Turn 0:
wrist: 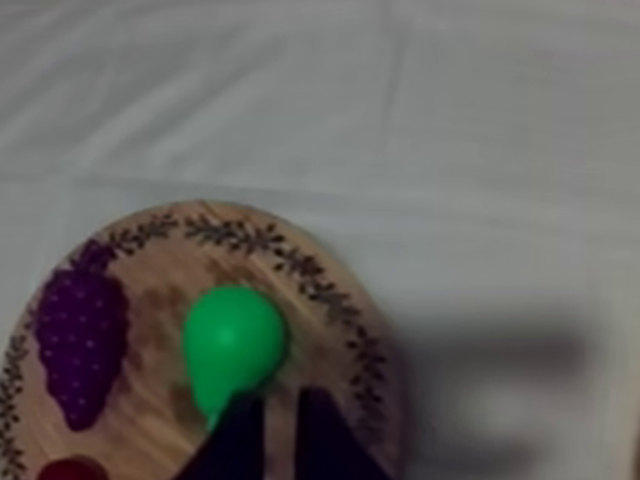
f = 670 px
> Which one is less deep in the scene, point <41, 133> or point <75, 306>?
Point <75, 306>.
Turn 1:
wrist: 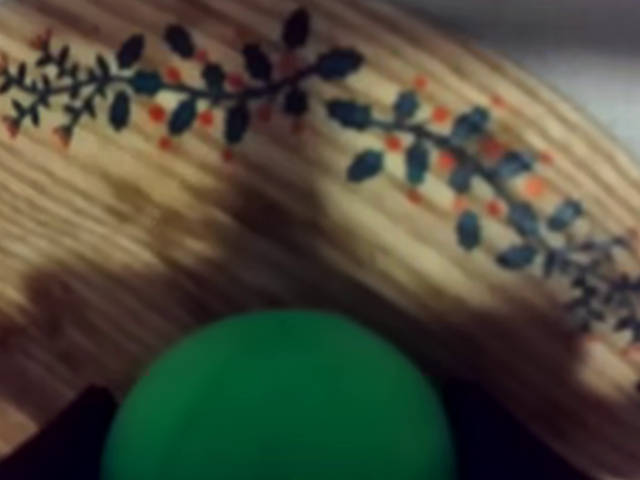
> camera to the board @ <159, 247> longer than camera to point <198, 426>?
Yes.
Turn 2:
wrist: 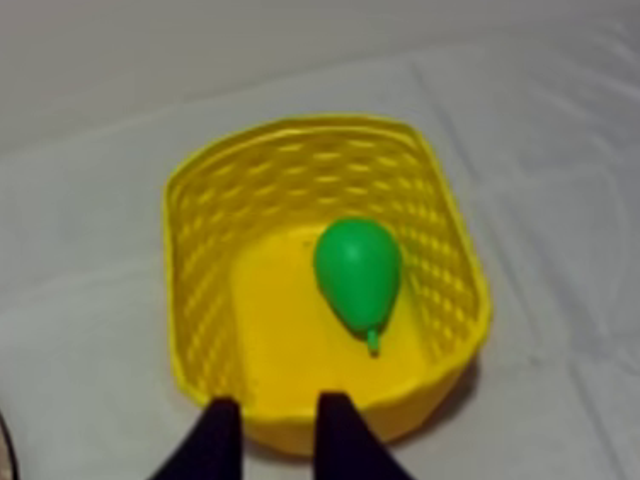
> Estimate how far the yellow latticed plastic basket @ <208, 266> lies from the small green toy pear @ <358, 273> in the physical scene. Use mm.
Approx. 106 mm.
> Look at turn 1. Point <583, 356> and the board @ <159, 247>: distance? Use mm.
Approx. 89 mm.
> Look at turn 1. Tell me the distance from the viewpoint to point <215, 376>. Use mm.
Approx. 96 mm.
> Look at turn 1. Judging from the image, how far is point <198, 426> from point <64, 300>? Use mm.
Approx. 67 mm.
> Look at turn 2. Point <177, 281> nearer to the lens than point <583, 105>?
Yes.
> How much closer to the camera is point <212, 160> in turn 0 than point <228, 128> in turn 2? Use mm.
111 mm.
